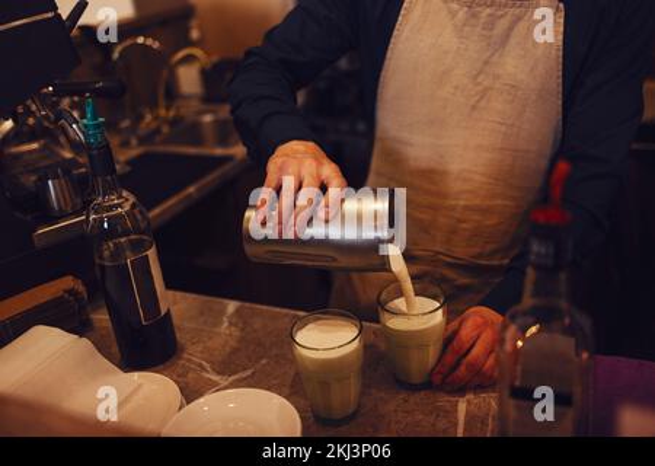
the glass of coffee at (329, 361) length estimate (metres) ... 0.117
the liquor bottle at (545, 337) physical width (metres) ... 0.086
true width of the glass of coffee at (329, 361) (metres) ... 0.070
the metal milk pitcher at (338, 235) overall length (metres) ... 0.178
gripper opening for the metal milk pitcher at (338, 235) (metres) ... 0.076
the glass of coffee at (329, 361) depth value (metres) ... 1.057
